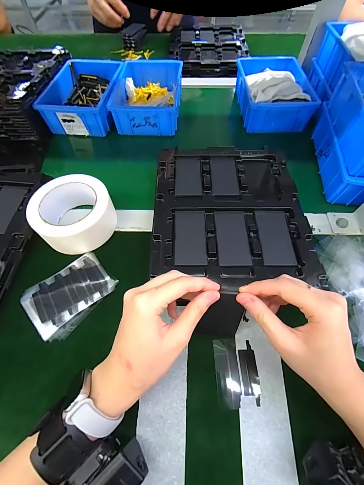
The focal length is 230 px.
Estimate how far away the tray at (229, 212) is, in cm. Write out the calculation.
Edge pixels: (150, 273), (326, 274)
Actual span ≈ 27.1 cm
Span in pixels = √((326 - 150)² + (274 - 273)²) = 176 px
Depth = focal length × actual span / span in pixels = 230 × 27.1 / 176 = 35.4 cm
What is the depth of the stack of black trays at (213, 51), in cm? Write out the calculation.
Edge pixels: (169, 51), (248, 51)
Actual span ≈ 23.2 cm
Span in pixels = 248 - 169 = 79 px
Depth = focal length × actual span / span in pixels = 230 × 23.2 / 79 = 67.5 cm
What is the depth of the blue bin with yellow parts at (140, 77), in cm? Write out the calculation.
Edge pixels: (143, 59), (143, 136)
Actual span ≈ 17.2 cm
Span in pixels = 136 - 59 = 77 px
Depth = focal length × actual span / span in pixels = 230 × 17.2 / 77 = 51.4 cm
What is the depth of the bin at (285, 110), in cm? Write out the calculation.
Edge pixels: (237, 100), (320, 101)
Actual span ≈ 18.4 cm
Span in pixels = √((320 - 237)² + (101 - 100)²) = 83 px
Depth = focal length × actual span / span in pixels = 230 × 18.4 / 83 = 51.0 cm
